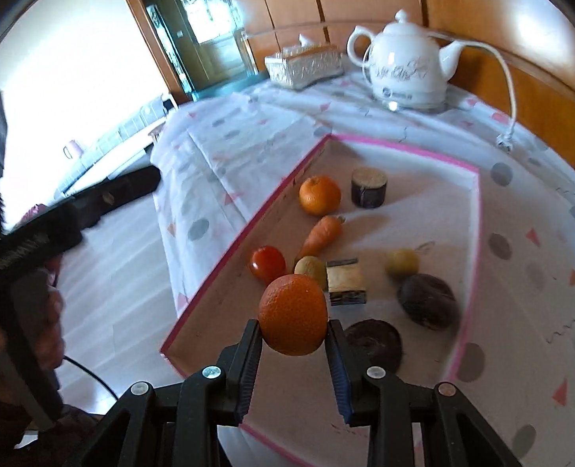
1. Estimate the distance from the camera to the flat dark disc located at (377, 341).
Its depth is about 5.2 inches.
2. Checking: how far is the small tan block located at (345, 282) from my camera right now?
About 6.2 inches.
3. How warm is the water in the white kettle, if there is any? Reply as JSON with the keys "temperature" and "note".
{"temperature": null, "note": "I can't tell from the photo whether the kettle holds water or how warm it is."}
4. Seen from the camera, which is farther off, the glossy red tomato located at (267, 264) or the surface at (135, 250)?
The surface at (135, 250) is further.
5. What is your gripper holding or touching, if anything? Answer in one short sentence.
My gripper seems to be holding a round orange object between its two black fingers.
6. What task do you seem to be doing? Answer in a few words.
Picking up or placing items at a tray
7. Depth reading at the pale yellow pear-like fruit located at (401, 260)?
The camera is 6.5 inches from the pale yellow pear-like fruit located at (401, 260).
